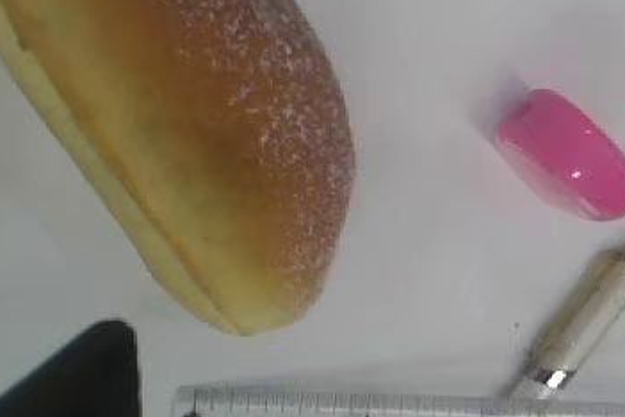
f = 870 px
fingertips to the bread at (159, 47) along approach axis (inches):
3
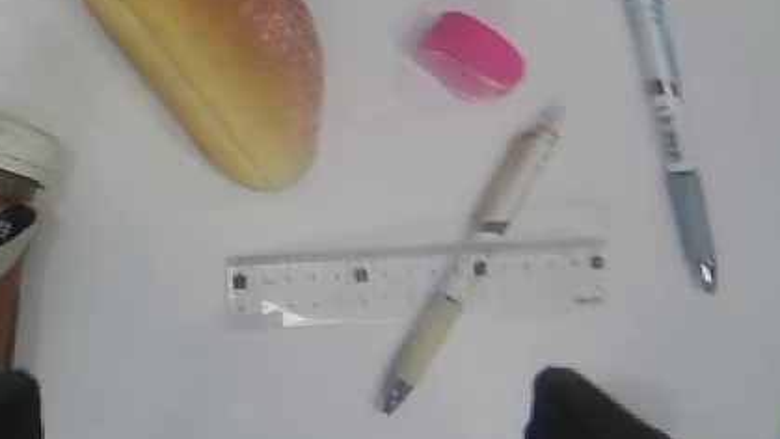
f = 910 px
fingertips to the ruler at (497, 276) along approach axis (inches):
10
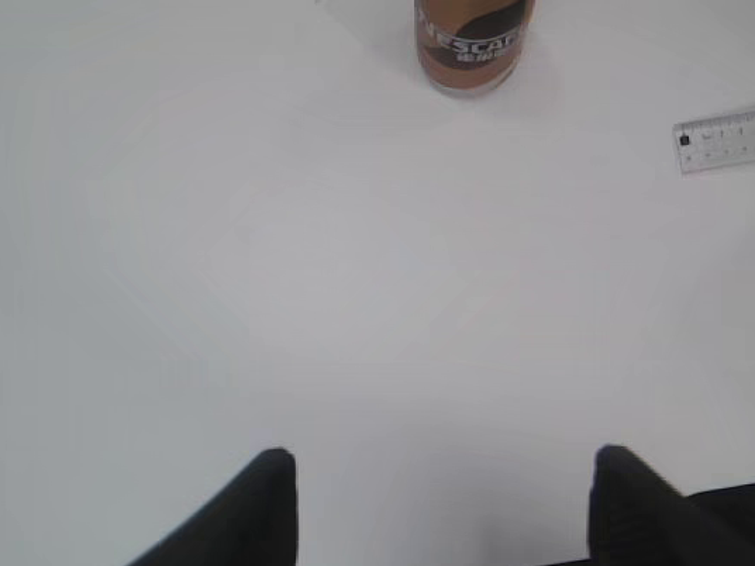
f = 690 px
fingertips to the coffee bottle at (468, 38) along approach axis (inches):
10
